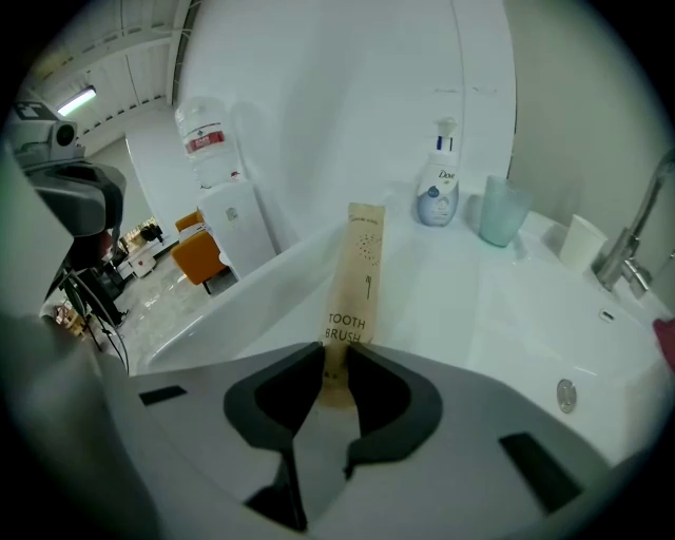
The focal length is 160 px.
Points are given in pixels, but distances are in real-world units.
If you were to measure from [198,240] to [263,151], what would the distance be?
99.9cm

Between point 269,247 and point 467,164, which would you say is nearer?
point 467,164

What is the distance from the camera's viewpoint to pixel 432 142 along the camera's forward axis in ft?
0.793

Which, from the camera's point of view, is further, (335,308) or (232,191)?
(232,191)

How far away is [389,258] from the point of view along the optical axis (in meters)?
0.190

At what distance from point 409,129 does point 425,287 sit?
32.4 cm

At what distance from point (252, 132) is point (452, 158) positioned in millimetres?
815

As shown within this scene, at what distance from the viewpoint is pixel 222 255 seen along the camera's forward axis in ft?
2.885

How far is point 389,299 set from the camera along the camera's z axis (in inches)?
5.77

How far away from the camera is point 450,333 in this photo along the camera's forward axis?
0.113 meters

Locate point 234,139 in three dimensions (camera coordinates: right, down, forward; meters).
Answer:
(-0.536, -0.654, 0.604)

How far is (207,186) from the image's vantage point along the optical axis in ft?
2.091

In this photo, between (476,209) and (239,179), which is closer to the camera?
(476,209)

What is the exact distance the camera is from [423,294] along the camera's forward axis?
0.488 ft

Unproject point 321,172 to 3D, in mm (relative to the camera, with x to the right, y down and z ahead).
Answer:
(-56, -300, 465)

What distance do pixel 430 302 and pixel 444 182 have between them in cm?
17.8

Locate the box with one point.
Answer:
[355,274]

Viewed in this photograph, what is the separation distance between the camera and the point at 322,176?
1.548 ft
